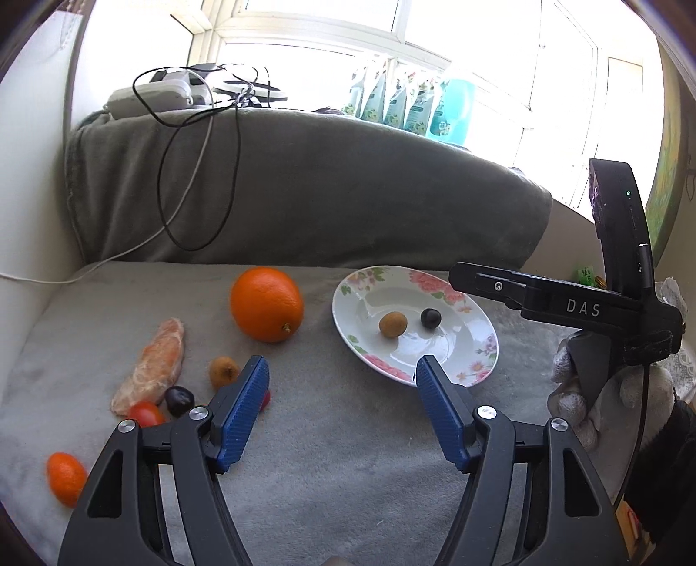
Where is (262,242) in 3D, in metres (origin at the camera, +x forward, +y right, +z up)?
(0.335, -0.106, 0.062)

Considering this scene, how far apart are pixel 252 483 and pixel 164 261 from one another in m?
0.30

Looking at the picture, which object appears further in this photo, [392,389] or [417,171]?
[417,171]

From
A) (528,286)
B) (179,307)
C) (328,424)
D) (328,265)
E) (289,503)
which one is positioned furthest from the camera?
(328,265)

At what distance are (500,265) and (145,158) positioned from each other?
598 millimetres

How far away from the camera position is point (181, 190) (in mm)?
263

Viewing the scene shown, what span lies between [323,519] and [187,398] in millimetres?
126

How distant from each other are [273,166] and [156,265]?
7.67 inches

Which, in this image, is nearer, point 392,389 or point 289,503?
point 289,503

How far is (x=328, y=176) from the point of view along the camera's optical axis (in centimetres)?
30.3

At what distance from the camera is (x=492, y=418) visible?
0.221ft

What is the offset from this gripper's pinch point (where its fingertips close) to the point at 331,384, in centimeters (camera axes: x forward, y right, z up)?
(8.1, -1.0, -4.3)

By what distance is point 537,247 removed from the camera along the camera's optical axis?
1.568ft

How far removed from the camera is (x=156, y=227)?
0.28 meters

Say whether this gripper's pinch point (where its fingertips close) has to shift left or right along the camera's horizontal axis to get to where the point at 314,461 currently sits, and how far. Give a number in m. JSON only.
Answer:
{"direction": "left", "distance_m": 0.020}

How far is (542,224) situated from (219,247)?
0.57 m

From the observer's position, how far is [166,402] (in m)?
0.15

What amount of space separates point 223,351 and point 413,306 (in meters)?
0.21

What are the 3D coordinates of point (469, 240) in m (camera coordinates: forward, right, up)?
(0.408, 0.211, 0.083)

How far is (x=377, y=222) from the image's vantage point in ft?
1.17

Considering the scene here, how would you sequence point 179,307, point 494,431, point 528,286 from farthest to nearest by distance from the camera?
point 179,307
point 528,286
point 494,431

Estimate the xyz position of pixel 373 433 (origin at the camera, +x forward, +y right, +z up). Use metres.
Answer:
(0.179, 0.022, -0.108)

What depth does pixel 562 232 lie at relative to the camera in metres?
0.47

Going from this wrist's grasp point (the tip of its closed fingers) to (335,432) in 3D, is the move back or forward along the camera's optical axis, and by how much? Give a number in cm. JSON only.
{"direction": "forward", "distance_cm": 4.6}

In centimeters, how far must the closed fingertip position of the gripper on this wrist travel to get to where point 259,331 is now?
10.4

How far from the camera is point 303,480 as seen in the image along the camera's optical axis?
0.14 meters

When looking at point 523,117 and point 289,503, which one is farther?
point 523,117
